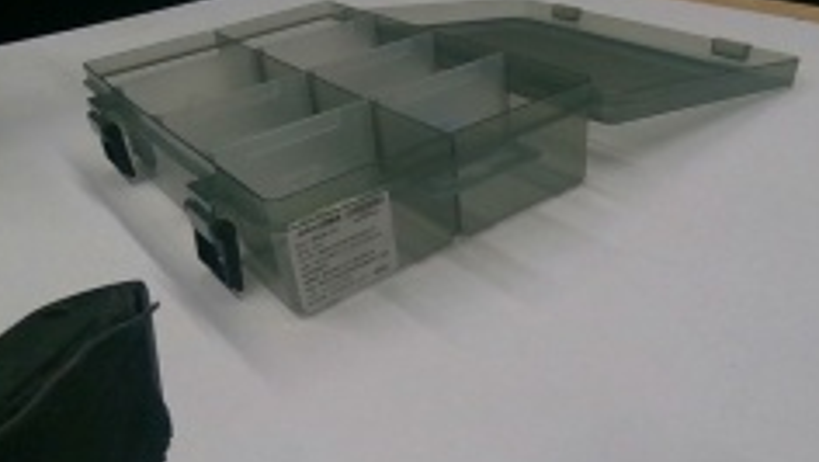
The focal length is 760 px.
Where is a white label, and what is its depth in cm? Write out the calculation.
Position in the image: (341, 241)
Opposite edges: (296, 270), (391, 227)
Size in the image = sqrt((391 - 296)^2 + (270 - 227)^2) = 104 px
Actual size: about 3.3 cm
Depth = focal length * actual size / size in the image = 760 * 3.3 / 104 = 24.1 cm
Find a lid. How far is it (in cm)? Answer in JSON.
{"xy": [602, 46], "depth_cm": 41.7}
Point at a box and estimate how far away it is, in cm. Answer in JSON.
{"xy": [345, 130], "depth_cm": 26.9}
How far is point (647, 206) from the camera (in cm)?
27.5
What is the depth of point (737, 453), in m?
0.177
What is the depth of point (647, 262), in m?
0.245
